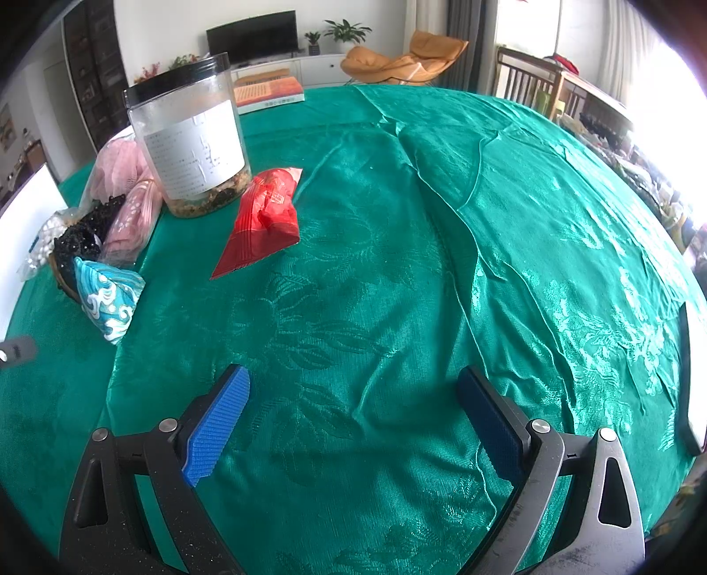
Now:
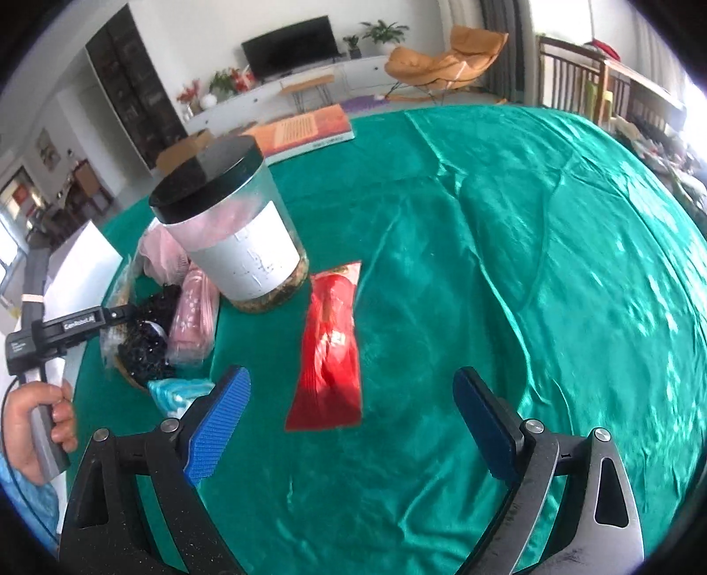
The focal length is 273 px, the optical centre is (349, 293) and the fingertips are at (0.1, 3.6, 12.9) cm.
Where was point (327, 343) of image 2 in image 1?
[266, 197]
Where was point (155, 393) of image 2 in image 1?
[79, 271]
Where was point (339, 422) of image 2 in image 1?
[273, 250]
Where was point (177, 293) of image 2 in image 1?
[121, 203]
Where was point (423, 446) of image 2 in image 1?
[372, 317]
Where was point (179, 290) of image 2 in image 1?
[123, 200]
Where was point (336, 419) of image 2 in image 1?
[270, 249]
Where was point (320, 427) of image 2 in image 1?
[251, 262]
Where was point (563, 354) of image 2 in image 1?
[509, 243]
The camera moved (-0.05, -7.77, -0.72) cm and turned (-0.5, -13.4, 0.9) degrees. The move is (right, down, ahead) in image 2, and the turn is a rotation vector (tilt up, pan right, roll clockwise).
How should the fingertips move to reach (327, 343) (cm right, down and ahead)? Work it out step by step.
In image 1: (266, 197)
Lens distortion: small
Without the rotation = (266, 197) rotated by (0.5, 13.4, -0.9) degrees = (331, 199)
Disparity in y = 199 - 343 = -144 px
Pixels from centre = 199 - 293 = -94 px
Depth = (focal length × move down - pixels from centre × move ahead) / disparity = (273 × (-7.77) - (-94) × (-0.72)) / (-144) = (-2121.21 - 67.68) / (-144) = -2188.89 / (-144) = 15.2 cm
Right of the camera = (x - centre x) × depth / focal length = (327 - 349) × 15.2 / 273 = -1.2 cm
Down from the camera = (y - centre y) × depth / focal length = (343 - 293) × 15.2 / 273 = 2.8 cm
From the fingertips = (right, down, depth) - fingertips = (-1.2, 2.8, 15.2) - (0.1, 3.6, 12.9) = (-1.3, -0.8, 2.3) cm
Is that point where the fingertips would close? no
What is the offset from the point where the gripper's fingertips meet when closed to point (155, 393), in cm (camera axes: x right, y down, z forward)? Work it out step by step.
In image 1: (79, 271)
Lens distortion: too large to triangulate
Depth ≈ 14.3 cm
Right of the camera ≈ -13.4 cm
Down from the camera ≈ 6.9 cm
From the fingertips = (right, down, depth) - fingertips = (-13.4, 6.9, 14.3) - (0.1, 3.6, 12.9) = (-13.5, 3.3, 1.4) cm
Is that point where the fingertips would close? no
